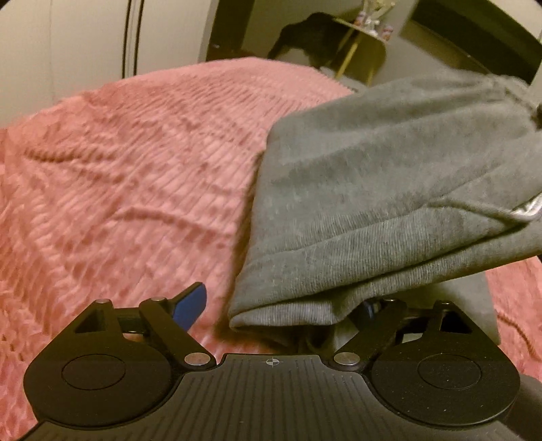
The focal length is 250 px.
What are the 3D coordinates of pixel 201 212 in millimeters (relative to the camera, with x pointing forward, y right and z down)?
(226, -65, -9)

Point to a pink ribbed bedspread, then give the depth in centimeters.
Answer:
(129, 176), 22.8 centimeters

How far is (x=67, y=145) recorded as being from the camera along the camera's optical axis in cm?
22.8

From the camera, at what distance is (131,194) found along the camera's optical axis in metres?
0.216

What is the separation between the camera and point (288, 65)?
0.616 m

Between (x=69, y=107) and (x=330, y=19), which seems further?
(x=330, y=19)

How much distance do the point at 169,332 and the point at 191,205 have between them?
0.170 meters

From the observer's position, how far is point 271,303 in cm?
12.8

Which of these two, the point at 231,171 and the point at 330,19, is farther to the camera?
the point at 330,19

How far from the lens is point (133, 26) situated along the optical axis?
739 mm

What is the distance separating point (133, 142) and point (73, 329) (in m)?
0.255

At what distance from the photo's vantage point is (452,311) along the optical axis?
0.074m

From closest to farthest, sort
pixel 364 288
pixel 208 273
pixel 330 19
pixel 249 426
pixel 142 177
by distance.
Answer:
1. pixel 249 426
2. pixel 364 288
3. pixel 208 273
4. pixel 142 177
5. pixel 330 19

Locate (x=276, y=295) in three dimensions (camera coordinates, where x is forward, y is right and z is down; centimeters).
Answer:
(12.5, 0.3, 3.7)

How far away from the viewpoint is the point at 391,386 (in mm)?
46

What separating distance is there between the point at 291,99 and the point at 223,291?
1.291 ft

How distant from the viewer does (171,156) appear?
26.1cm

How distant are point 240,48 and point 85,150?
2663 millimetres
